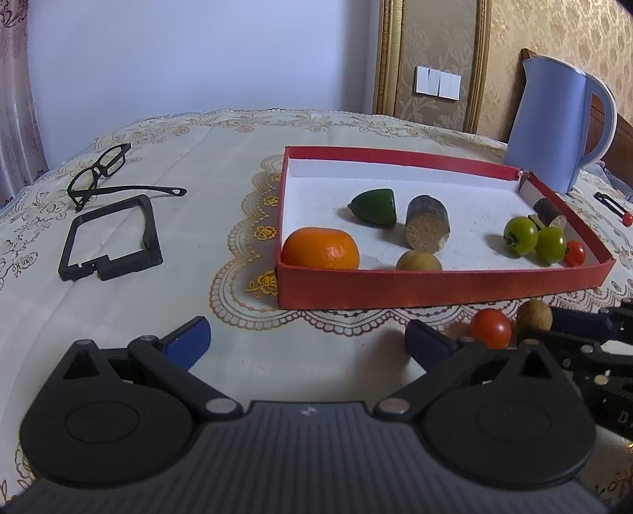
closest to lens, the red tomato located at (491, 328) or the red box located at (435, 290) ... the red tomato
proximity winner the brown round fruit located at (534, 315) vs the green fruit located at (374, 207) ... the brown round fruit
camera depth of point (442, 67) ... 74 cm
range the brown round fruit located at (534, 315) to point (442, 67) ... 91 cm
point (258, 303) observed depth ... 17 cm
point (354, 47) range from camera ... 75 cm
